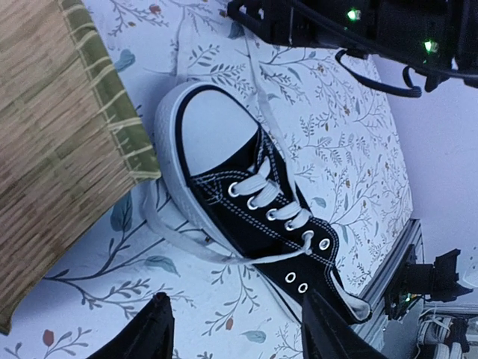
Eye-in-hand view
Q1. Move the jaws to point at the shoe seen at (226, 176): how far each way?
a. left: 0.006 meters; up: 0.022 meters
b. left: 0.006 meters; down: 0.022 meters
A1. a. left: 0.006 meters; up: 0.022 meters

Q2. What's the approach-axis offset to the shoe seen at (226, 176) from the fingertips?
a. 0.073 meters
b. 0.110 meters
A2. a. 0.073 meters

